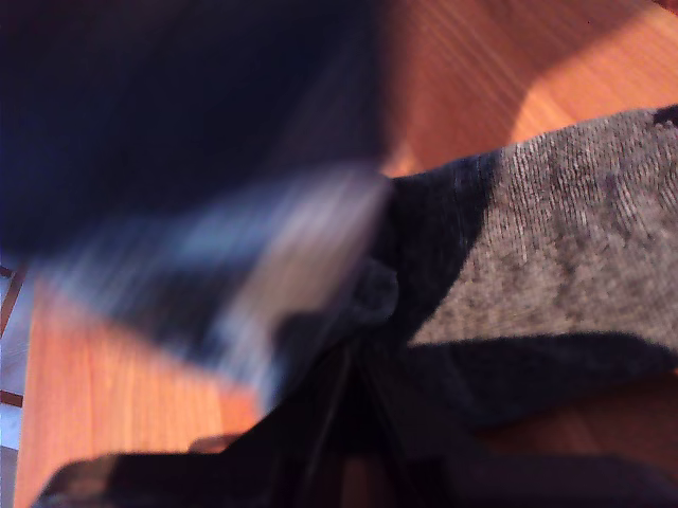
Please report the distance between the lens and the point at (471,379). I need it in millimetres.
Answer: 123 mm
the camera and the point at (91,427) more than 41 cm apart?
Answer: no
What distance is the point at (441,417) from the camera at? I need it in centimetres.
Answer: 9.0 cm
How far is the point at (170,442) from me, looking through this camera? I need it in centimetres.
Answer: 15.5 cm
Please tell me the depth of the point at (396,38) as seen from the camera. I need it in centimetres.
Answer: 20.8 cm
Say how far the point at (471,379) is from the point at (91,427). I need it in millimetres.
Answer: 134 mm
